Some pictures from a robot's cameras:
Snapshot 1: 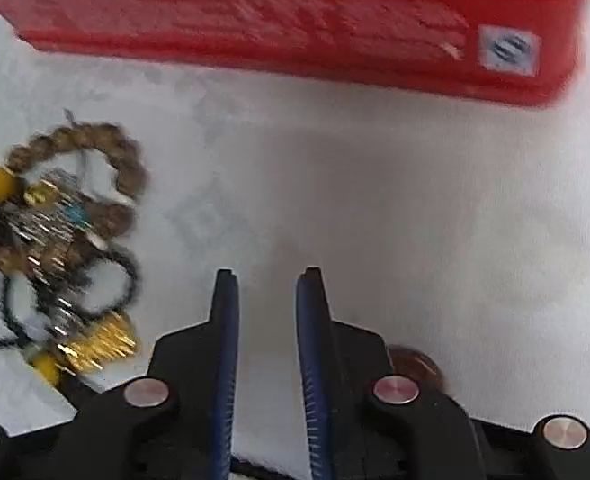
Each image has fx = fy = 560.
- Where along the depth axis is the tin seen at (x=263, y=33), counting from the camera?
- 0.169 metres.
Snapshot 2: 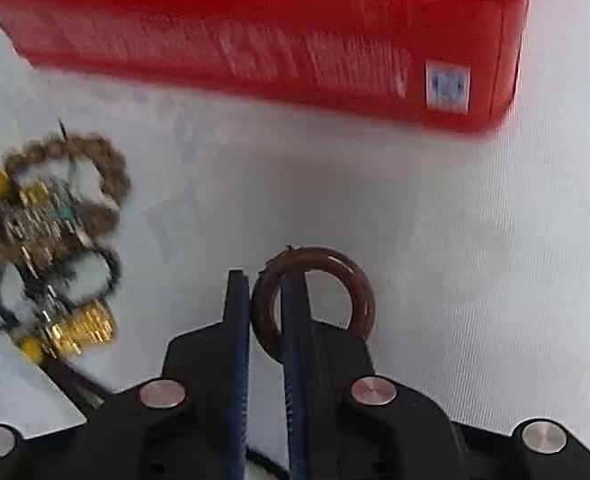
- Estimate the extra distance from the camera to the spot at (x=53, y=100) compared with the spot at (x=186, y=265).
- 0.046 metres.
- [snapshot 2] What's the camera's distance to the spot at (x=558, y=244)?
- 0.175 metres.
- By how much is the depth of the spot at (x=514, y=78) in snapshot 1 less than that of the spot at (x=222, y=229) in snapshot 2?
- 0.055 metres.
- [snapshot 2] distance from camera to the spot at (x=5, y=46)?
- 0.275 metres.
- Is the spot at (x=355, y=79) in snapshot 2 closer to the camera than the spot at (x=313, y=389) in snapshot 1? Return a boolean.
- False
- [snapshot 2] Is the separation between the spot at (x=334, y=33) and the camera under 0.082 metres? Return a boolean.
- False
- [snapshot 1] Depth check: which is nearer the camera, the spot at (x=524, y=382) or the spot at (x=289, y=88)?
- The spot at (x=524, y=382).
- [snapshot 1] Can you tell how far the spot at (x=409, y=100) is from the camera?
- 0.176 metres.
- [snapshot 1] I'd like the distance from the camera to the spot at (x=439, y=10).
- 0.132 metres.
